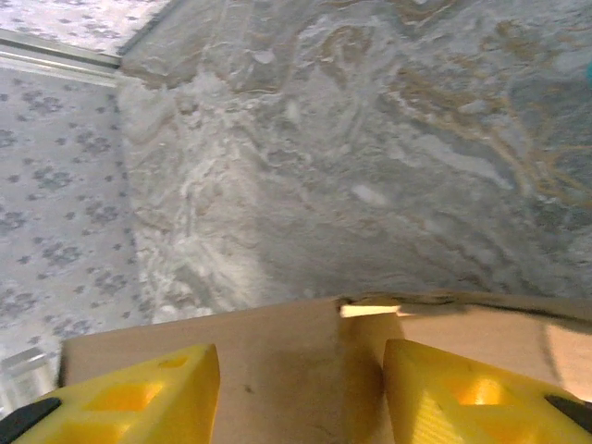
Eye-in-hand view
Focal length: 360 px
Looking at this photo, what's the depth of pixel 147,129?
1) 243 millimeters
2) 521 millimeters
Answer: 2
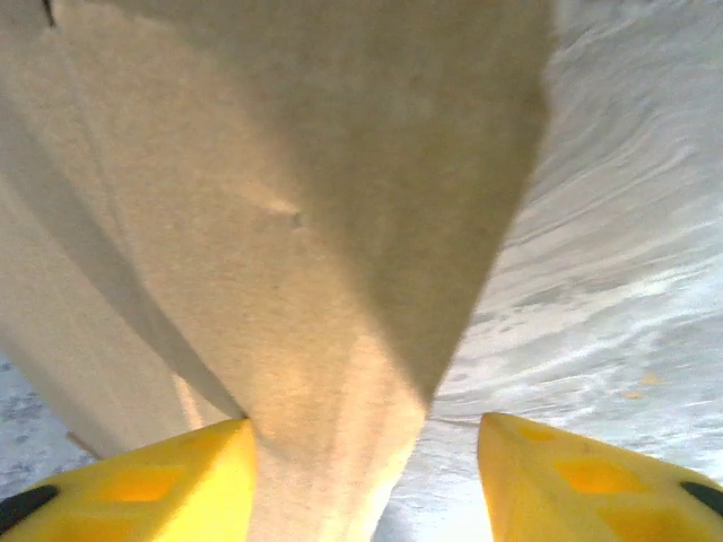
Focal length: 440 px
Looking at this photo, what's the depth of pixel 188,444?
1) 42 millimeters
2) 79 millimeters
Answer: 2
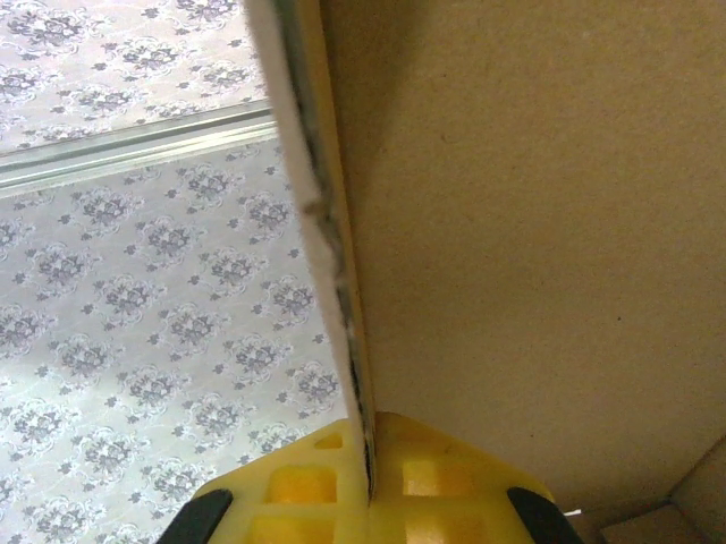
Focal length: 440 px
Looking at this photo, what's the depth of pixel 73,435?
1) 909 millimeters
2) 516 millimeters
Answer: 2
